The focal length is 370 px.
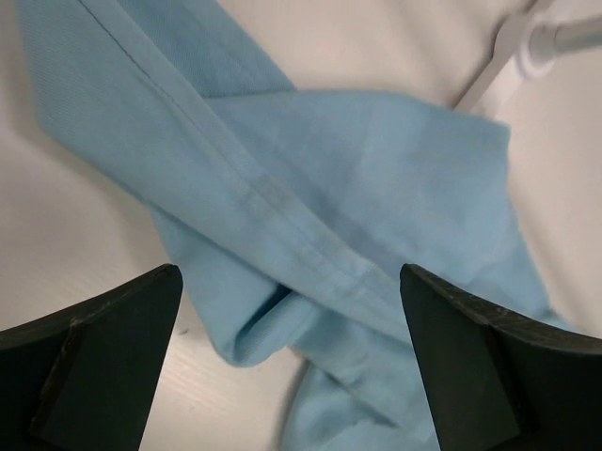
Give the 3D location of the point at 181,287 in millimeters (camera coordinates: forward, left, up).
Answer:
(153, 51, -23)

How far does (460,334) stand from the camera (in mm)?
94

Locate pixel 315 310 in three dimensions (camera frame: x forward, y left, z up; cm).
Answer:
(28.3, -0.9, -6.1)

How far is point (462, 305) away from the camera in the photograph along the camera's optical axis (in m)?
0.096

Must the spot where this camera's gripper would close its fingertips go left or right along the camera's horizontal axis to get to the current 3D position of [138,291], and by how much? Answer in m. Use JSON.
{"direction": "left", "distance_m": 0.045}

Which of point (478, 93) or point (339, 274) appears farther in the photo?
point (478, 93)

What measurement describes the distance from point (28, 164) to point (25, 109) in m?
0.031

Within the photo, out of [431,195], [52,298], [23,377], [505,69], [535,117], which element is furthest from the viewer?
[535,117]

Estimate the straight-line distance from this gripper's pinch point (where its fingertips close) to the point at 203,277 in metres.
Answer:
0.096

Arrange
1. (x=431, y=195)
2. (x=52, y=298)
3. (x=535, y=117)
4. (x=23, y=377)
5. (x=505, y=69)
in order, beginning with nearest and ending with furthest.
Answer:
(x=23, y=377) < (x=52, y=298) < (x=431, y=195) < (x=505, y=69) < (x=535, y=117)

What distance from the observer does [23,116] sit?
8.00 inches

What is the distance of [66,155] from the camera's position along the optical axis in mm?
215

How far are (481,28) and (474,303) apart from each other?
0.327 metres

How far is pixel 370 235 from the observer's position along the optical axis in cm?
27.4

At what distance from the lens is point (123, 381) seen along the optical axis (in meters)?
0.103

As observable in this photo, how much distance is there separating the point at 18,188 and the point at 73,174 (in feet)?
0.096

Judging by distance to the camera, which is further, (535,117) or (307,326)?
(535,117)

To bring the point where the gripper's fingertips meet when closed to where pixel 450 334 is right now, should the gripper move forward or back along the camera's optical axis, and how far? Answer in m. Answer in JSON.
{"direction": "back", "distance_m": 0.049}

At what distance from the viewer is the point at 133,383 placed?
108 millimetres

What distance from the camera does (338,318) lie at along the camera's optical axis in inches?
11.24

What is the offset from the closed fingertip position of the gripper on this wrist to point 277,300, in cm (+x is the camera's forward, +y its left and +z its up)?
(11.8, 1.3, -3.4)

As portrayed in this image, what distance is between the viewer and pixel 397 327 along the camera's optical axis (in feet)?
0.850

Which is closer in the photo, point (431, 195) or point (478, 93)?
point (431, 195)

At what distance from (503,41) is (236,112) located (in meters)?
0.258

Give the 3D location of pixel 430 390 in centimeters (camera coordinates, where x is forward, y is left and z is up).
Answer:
(11.7, -4.1, -5.1)

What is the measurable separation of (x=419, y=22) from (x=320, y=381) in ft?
1.041

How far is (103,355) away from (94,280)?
0.164 meters
